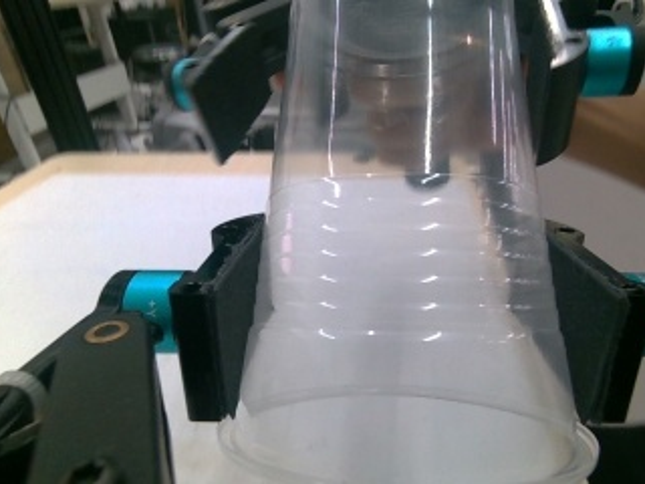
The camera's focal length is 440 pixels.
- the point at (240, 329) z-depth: 3.4 inches
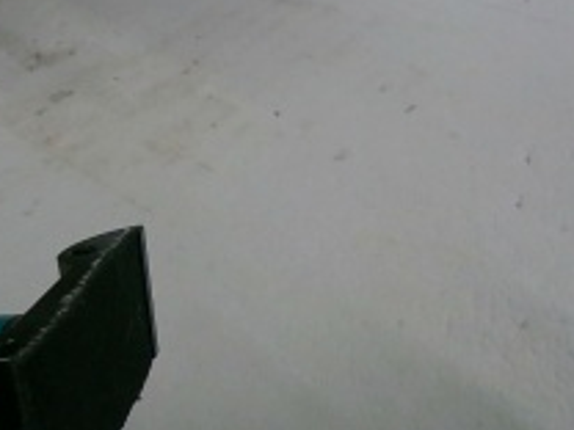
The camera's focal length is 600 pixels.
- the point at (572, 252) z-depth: 5.8 inches
